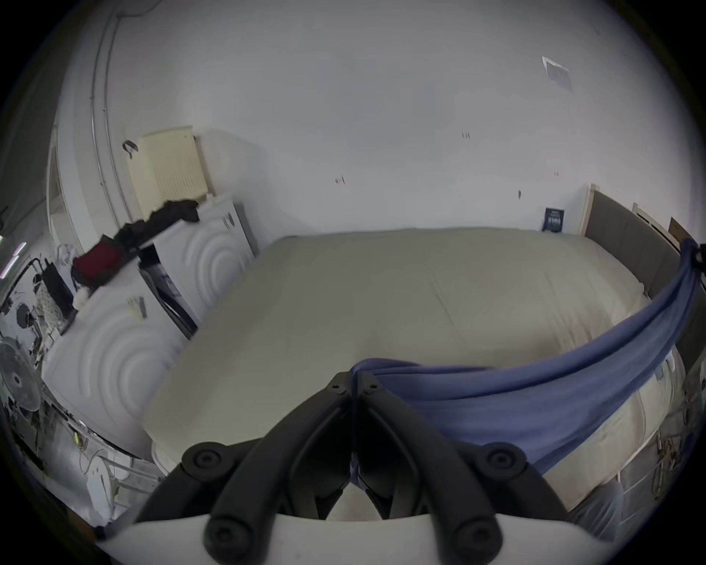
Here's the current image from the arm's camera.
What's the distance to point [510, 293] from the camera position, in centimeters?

55.9 cm

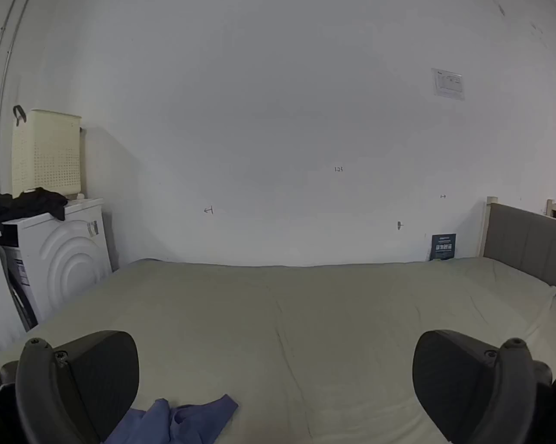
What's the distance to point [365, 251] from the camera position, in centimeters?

122.9 cm

